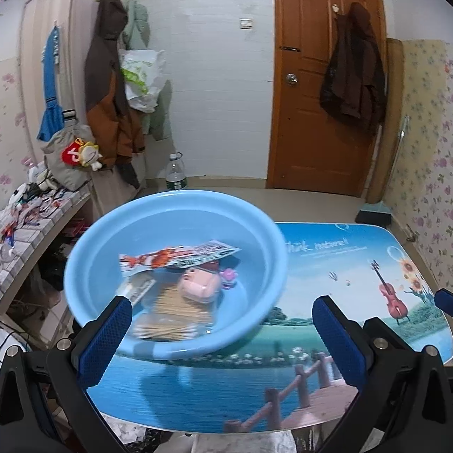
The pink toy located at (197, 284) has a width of 46mm.
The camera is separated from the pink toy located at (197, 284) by 232mm.
